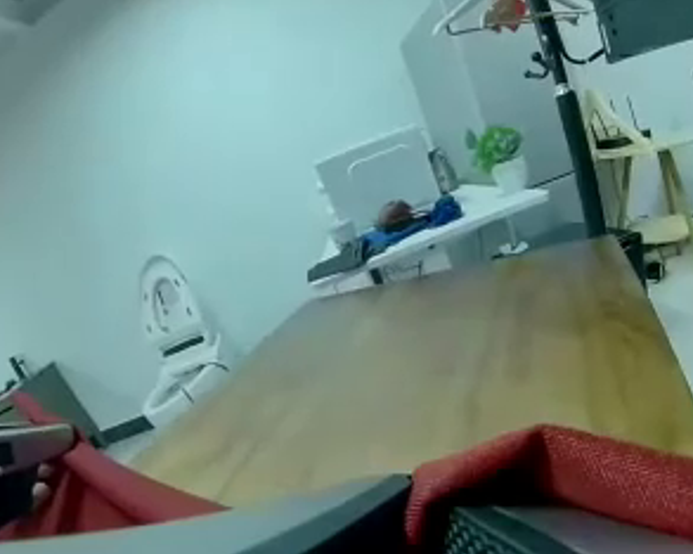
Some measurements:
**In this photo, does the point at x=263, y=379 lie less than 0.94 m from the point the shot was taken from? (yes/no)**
yes

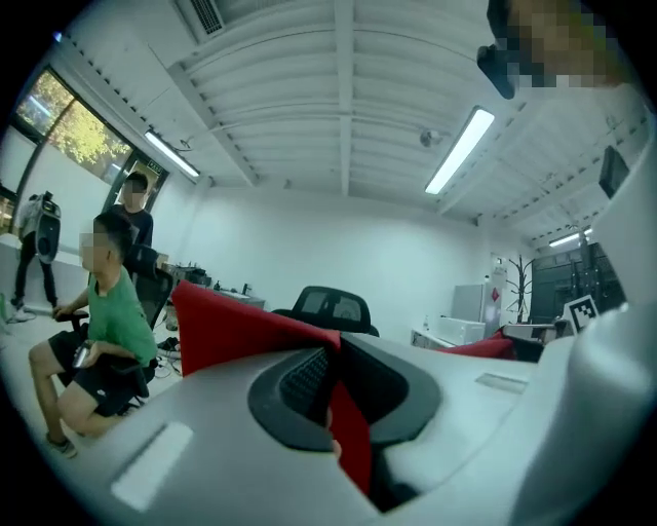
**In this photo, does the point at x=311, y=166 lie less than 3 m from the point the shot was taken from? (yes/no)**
yes

